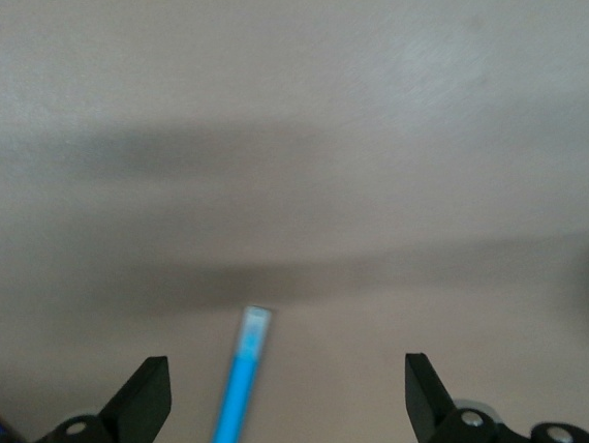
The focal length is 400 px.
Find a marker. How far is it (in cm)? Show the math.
Pixel: (241, 401)
Endpoints: (227, 382), (252, 389)
Apparent span = √((252 - 227)² + (389 - 382)²) = 26 px
Real span ≈ 1.8 cm
Depth = focal length · real span / apparent span = 400 · 1.8 / 26 = 27.7 cm
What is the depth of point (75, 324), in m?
0.275
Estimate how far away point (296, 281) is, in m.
0.272
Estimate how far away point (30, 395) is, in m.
0.288
